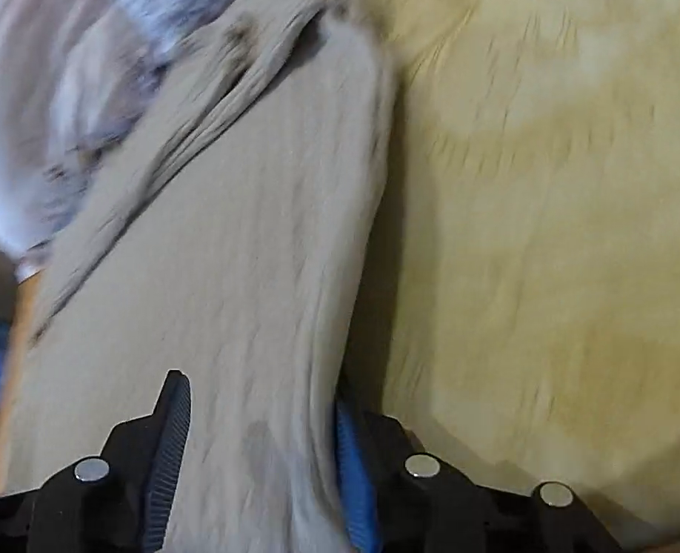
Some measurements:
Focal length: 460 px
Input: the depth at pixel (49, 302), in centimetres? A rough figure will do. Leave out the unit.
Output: 44
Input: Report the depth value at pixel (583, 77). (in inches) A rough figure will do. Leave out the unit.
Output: 4
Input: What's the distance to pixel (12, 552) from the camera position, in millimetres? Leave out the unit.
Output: 54
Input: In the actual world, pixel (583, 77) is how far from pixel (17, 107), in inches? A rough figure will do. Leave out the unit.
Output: 23
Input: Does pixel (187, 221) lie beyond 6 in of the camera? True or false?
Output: True.
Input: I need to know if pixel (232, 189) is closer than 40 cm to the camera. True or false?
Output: True.
